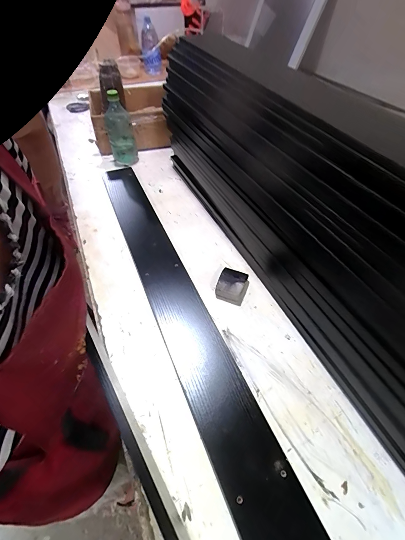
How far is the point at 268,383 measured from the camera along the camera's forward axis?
0.472 m

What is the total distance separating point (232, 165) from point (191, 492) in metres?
0.542

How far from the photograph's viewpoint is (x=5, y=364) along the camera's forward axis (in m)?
0.209

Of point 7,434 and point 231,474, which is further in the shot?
point 231,474

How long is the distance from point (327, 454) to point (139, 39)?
7.194 ft

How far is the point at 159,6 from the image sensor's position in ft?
5.262

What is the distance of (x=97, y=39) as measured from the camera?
5.516ft

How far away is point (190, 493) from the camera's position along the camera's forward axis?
37.2 cm

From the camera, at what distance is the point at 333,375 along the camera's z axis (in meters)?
0.476

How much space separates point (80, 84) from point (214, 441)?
1720mm

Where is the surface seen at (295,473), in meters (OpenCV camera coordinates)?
(0.128, 0.279, 0.384)

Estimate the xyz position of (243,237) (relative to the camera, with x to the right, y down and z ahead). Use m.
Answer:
(0.090, -0.072, 0.622)

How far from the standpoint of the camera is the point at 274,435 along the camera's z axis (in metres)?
0.410

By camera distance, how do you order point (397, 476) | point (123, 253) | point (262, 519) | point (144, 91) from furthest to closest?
point (144, 91), point (123, 253), point (397, 476), point (262, 519)

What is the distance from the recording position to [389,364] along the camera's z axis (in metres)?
0.359

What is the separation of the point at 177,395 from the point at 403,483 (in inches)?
13.27

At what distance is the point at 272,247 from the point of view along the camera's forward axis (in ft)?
1.723

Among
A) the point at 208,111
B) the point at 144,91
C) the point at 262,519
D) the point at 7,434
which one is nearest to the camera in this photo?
the point at 7,434

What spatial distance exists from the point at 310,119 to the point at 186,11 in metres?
1.716

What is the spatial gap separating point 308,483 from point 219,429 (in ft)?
0.439

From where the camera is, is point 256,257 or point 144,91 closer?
point 256,257

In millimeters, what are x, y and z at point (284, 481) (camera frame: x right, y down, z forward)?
(109, 281, 372)

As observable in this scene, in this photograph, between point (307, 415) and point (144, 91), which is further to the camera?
point (144, 91)
